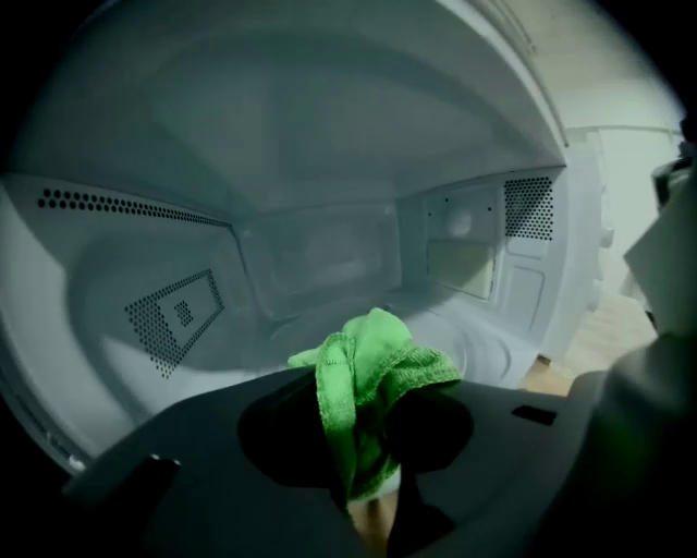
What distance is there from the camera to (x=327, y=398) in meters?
0.077

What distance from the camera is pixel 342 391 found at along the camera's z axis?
0.078 meters

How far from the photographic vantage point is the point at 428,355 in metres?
0.081

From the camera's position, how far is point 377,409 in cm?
8.2

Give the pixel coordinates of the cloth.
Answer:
[367, 376]

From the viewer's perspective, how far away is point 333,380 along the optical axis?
0.261 ft

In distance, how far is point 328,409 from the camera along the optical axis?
0.250 ft

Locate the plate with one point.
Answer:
(484, 347)
